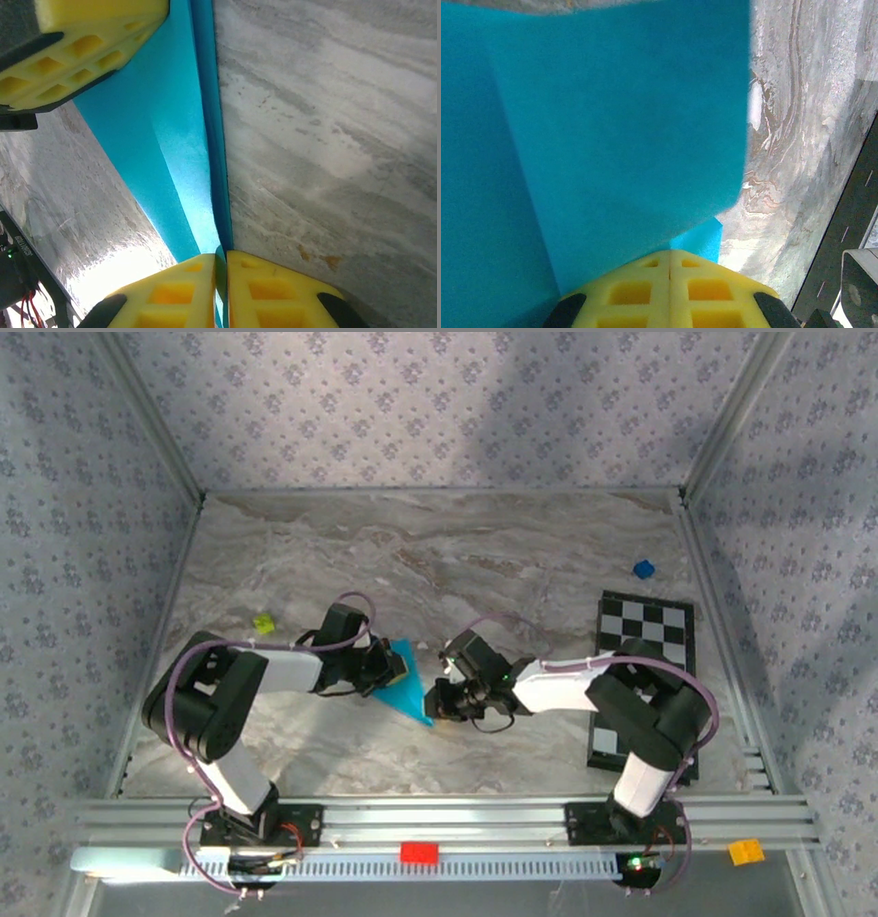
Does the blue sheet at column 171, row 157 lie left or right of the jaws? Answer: left
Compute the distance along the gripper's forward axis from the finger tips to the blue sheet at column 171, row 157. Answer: ~0.022 m
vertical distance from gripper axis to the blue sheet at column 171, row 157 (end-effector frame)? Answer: up by 0.031 m
